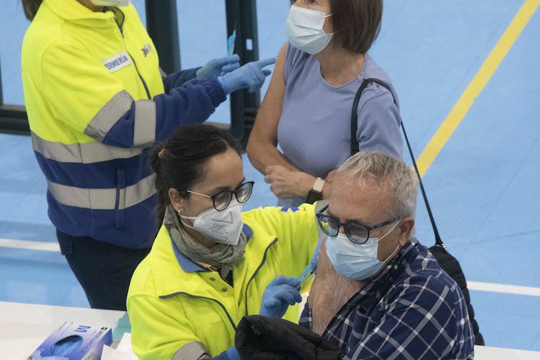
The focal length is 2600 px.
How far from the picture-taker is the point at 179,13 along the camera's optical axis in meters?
17.8

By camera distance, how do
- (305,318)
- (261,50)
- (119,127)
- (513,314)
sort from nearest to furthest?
(305,318)
(119,127)
(513,314)
(261,50)

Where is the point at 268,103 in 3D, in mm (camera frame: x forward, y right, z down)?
(8889, -6, -260)

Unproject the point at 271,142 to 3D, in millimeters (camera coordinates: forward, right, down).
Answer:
(8904, 4, -128)

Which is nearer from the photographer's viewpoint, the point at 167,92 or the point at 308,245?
the point at 308,245

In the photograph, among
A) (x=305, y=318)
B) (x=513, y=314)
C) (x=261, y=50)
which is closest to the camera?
(x=305, y=318)

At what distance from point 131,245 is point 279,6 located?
8.55 metres

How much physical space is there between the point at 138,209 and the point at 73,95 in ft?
2.21

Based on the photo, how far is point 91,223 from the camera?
920 centimetres

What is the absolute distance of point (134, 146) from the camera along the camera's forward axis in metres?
8.98

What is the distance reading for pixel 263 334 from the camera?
6134 mm

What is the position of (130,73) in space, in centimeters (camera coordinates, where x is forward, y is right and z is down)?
(911, -49, -37)

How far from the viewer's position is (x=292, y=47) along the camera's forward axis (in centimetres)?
880

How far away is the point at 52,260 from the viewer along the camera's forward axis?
13.3m

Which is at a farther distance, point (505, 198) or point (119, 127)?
point (505, 198)

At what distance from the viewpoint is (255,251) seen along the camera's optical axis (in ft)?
23.4

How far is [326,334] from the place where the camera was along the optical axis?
6180 millimetres

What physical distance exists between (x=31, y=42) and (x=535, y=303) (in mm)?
4031

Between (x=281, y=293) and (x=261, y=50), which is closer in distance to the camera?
(x=281, y=293)

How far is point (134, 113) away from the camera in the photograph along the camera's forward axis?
8873 mm

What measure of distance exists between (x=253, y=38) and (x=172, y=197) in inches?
245

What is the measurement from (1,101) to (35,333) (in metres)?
5.48

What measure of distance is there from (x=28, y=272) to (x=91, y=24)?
171 inches
